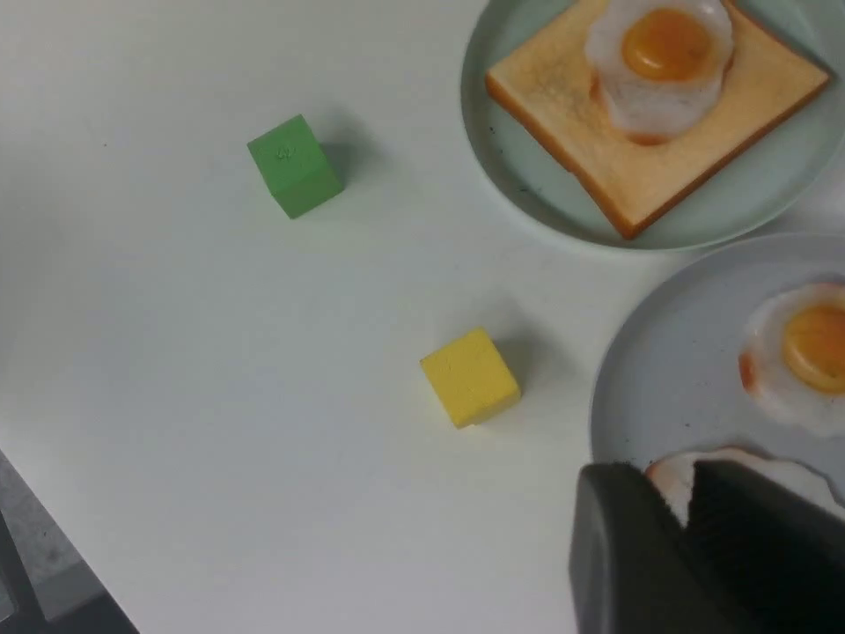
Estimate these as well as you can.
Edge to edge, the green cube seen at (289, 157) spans 3.4 cm.
